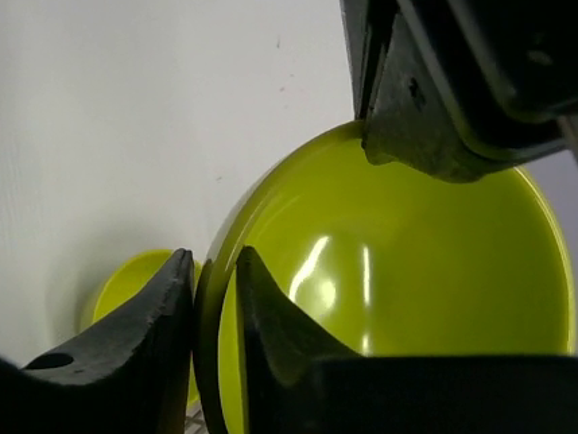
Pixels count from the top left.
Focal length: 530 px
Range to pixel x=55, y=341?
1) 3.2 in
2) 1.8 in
1)
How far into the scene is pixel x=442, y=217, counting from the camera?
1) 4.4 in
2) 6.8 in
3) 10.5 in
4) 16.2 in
2)
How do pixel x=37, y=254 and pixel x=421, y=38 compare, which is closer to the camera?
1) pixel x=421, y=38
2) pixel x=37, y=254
1)
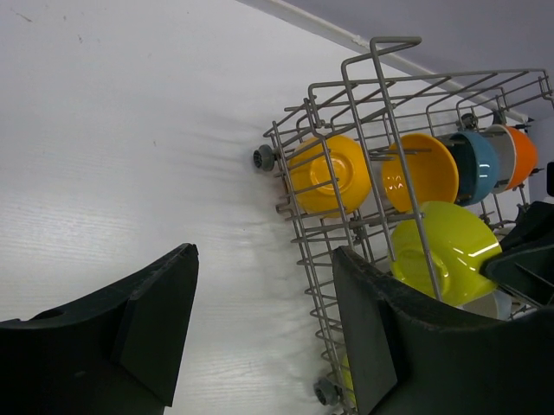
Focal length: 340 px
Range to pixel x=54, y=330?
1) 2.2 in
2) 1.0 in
1)
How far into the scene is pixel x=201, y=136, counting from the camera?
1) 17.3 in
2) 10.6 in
1)
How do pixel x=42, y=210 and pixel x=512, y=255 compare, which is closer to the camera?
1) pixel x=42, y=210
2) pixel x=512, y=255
2)
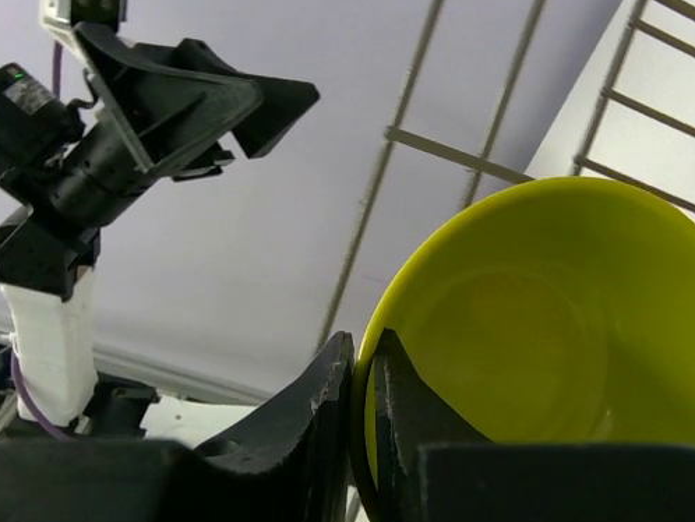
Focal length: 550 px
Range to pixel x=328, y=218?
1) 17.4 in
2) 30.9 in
2)
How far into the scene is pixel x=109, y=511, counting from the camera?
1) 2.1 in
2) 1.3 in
2)
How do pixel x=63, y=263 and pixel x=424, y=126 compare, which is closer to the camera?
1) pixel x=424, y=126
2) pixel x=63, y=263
2)
